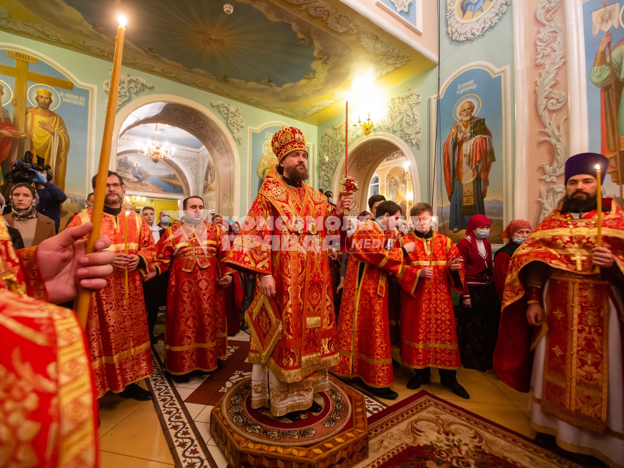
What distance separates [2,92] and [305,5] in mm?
5405

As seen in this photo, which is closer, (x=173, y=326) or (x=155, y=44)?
(x=173, y=326)

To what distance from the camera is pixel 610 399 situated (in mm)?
2145

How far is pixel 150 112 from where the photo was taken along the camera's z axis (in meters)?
6.75

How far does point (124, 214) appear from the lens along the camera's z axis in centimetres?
283

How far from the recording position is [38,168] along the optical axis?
3824mm

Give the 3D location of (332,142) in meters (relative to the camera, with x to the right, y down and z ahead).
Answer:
(0.58, -2.78, 8.45)

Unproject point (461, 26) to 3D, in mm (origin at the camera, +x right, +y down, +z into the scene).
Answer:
(2903, -4052, 5599)

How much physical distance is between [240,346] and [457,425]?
3.16 metres

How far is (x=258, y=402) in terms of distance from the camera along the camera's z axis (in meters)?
2.30

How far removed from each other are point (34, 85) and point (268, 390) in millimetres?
6668

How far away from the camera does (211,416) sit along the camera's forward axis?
2229 millimetres

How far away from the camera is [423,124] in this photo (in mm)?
6167

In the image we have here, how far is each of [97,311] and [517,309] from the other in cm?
395

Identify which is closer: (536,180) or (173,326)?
(173,326)

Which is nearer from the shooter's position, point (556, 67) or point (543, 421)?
point (543, 421)

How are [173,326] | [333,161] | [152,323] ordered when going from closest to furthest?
[173,326]
[152,323]
[333,161]

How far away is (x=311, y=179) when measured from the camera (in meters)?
8.90

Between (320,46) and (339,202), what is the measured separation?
4.81m

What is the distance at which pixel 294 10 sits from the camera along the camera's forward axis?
4.73 metres

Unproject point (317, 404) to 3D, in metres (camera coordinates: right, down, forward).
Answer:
(0.04, 1.45, 2.36)

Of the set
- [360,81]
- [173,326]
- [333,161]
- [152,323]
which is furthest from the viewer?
[333,161]

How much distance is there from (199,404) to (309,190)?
240 cm
